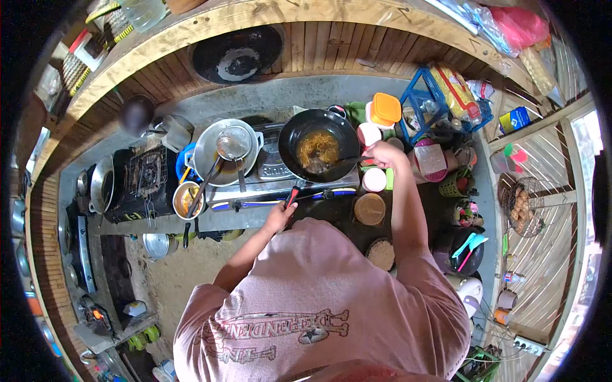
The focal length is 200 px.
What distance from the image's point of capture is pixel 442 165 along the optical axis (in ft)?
2.553

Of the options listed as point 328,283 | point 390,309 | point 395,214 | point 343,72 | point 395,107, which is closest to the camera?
point 390,309

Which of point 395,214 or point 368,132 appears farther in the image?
point 368,132

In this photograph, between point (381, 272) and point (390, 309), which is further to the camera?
point (381, 272)

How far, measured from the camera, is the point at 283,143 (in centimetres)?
72.5

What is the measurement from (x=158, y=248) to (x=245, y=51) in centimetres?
171.0

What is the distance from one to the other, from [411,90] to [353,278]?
0.959m

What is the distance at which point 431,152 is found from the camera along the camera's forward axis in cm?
77.7

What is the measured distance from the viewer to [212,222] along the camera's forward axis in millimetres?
911

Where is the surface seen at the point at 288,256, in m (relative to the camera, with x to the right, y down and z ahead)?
(-0.041, 0.116, 0.378)

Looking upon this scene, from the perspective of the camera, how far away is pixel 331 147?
0.816 m

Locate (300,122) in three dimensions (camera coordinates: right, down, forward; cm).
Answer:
(-3.1, -30.0, 73.7)

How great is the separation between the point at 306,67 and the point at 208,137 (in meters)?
0.529

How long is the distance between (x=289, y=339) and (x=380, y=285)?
0.544ft

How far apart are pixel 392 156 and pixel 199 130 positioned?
41.24 inches

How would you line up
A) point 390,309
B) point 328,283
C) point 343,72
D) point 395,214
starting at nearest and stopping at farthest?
point 390,309, point 328,283, point 395,214, point 343,72

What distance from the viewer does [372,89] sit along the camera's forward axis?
845 millimetres

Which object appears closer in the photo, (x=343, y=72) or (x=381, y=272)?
(x=381, y=272)

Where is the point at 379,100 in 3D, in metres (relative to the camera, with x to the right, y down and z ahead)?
(0.350, -0.489, 0.845)

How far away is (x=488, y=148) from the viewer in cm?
69.7

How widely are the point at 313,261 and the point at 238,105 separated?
0.859 metres

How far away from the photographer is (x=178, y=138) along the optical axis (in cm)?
82.4

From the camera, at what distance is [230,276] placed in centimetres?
48.0
